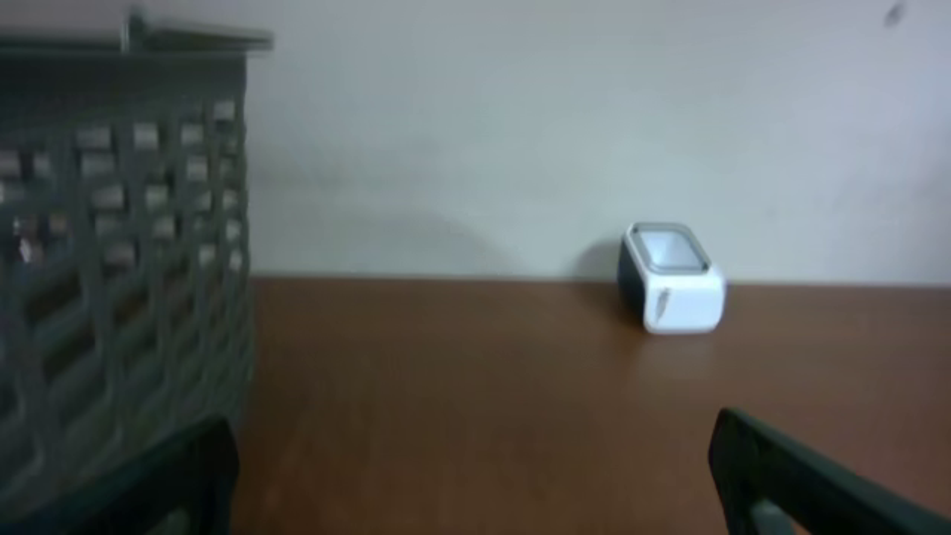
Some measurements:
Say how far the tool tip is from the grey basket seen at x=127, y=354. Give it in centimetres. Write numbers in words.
Nineteen centimetres
